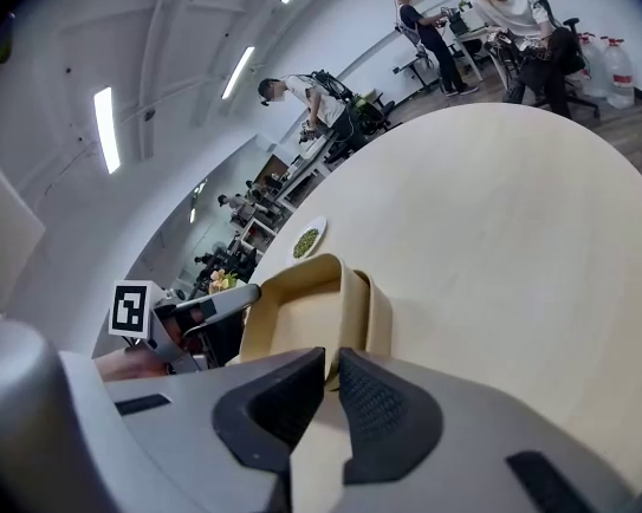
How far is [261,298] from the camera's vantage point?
236 millimetres

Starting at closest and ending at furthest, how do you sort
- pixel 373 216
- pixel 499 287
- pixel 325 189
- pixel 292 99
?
1. pixel 499 287
2. pixel 373 216
3. pixel 325 189
4. pixel 292 99

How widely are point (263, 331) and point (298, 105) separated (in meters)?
5.27

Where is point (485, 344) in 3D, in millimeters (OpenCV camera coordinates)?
(115, 63, 88)

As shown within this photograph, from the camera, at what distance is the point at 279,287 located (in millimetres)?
232

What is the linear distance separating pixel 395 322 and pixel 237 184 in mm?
5770

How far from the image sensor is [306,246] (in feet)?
1.38

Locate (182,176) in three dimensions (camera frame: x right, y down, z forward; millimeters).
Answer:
(-2972, -1689, 3155)

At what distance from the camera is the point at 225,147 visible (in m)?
3.96

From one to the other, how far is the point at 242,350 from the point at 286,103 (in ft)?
17.77

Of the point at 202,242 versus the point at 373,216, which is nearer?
the point at 373,216

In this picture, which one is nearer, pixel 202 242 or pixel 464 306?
pixel 464 306

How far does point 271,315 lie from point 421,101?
13.546 feet

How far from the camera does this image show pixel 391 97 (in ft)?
9.52

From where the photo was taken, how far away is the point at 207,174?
3.56 meters

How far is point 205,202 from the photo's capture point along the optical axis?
168.43 inches

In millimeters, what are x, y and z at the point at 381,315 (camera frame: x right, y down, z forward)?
(52, 51, 145)

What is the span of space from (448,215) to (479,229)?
0.04 metres

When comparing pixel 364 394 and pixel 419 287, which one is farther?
pixel 419 287

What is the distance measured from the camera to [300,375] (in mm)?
79

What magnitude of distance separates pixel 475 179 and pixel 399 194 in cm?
12.1

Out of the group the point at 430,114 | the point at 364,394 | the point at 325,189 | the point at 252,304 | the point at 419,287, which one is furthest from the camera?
the point at 325,189

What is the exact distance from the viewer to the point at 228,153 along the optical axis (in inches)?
157.82
